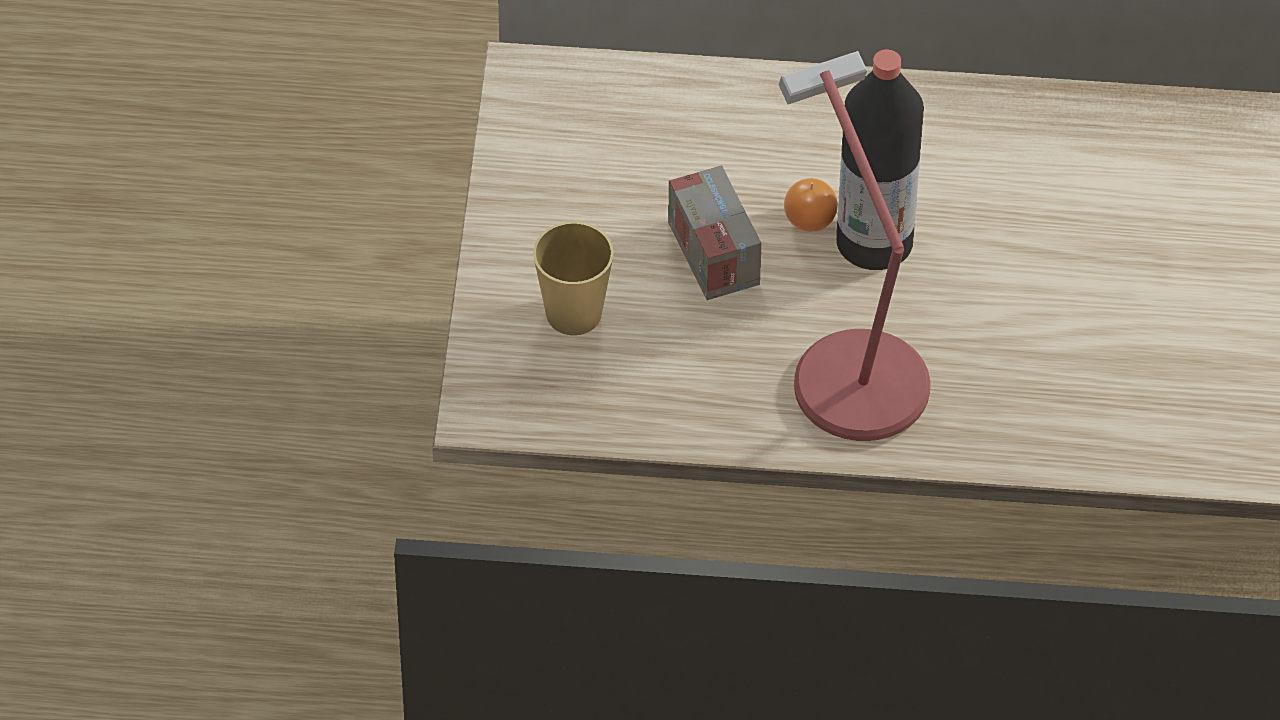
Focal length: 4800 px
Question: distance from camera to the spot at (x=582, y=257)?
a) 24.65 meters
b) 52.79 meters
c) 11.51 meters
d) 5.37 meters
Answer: d) 5.37 meters

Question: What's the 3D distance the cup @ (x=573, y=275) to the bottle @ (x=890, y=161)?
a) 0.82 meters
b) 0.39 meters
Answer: b) 0.39 meters

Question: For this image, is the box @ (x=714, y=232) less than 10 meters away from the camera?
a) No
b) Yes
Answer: b) Yes

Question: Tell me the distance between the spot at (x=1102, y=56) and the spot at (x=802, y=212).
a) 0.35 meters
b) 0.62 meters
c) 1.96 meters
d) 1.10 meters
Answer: b) 0.62 meters

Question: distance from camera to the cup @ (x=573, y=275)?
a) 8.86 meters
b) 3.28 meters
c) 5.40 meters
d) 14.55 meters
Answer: c) 5.40 meters

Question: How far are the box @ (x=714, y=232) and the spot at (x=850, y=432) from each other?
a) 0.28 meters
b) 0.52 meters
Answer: a) 0.28 meters

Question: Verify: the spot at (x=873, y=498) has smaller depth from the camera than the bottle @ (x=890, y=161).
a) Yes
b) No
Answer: b) No

